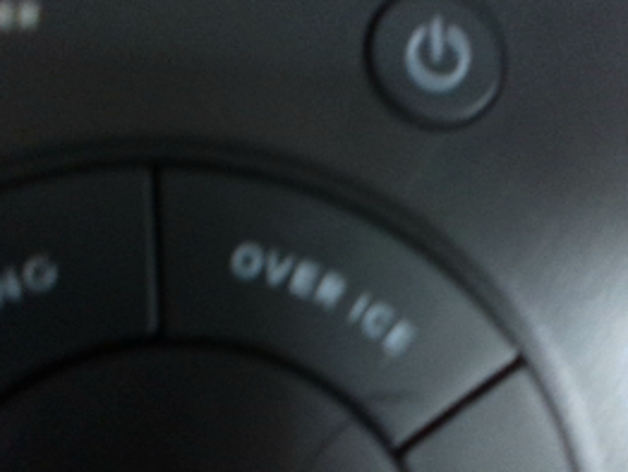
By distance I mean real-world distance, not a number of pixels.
[request] distance the spot at pixel (461, 192) and the spot at pixel (626, 339)
Tell me briefly.
[reply] Estimated: 0.8 inches.
[request] How far is the spot at pixel (228, 58) from me, looking through this camera? Tell me briefly.
[reply] About 2.3 inches from the camera.
[request] Is the camera more than 5.3 inches away from the spot at pixel (626, 339)?
[reply] No.
[request] What is the depth value of the spot at pixel (574, 125)? Answer in a sentence.
[reply] It's 2.5 inches away.
